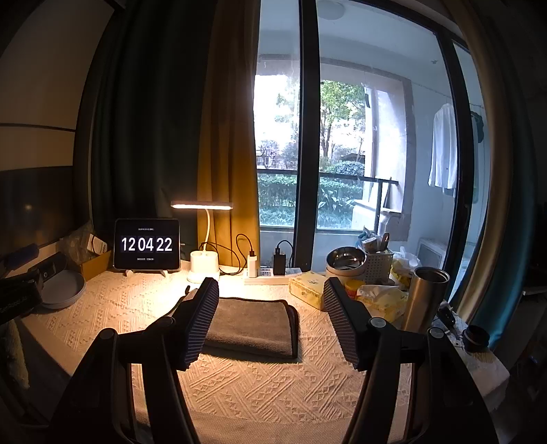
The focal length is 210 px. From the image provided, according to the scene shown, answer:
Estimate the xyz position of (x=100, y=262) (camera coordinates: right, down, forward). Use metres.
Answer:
(-0.584, 0.136, 0.537)

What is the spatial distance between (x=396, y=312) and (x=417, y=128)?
227.3 centimetres

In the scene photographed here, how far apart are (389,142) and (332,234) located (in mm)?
1252

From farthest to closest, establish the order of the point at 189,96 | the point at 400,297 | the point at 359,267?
the point at 189,96
the point at 359,267
the point at 400,297

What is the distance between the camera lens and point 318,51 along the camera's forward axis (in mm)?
643

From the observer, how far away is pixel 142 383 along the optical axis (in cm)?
22.6

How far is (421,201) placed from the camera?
6.440 feet

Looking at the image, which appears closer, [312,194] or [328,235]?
[312,194]

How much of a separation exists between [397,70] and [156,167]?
2504mm

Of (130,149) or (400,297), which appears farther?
(130,149)

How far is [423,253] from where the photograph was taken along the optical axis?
77.65 inches

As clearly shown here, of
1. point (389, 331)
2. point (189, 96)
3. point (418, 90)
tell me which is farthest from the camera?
point (418, 90)

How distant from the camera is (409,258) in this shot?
576mm

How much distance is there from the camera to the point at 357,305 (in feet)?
0.29

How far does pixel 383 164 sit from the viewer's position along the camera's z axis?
6.974ft

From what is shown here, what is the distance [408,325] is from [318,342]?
20.7 cm

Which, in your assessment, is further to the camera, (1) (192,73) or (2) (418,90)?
(2) (418,90)

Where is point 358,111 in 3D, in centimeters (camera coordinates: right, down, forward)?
(93.5, -120.8, 197.9)

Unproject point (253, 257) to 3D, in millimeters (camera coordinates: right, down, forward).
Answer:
(-60, 108, 642)

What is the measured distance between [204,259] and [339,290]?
609 millimetres

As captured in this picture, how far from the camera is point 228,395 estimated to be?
9.67 inches

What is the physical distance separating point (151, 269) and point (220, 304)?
300mm

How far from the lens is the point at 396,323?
405 mm
